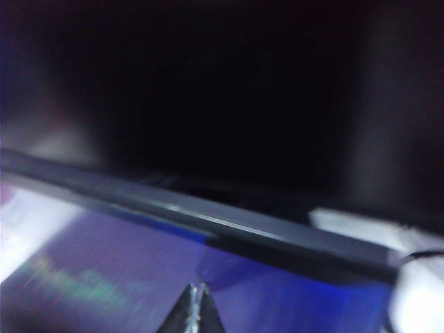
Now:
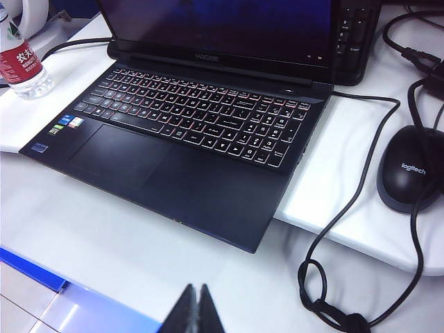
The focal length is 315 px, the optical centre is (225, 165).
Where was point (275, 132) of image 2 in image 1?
out of view
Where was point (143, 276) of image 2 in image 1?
out of view
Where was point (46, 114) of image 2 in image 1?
out of view
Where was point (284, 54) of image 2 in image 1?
out of view
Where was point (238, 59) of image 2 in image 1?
out of view
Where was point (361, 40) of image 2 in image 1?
out of view
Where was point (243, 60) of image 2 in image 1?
out of view
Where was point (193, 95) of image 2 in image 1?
out of view
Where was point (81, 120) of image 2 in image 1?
out of view
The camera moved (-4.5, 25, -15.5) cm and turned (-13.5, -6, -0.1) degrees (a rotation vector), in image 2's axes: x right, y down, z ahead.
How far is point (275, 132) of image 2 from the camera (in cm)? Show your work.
Match in image 1: out of view, so can't triangulate
Depth by eye ≈ 36.9 cm
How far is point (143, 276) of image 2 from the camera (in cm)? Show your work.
Match in image 1: out of view, so can't triangulate
Depth by eye ≈ 36.8 cm
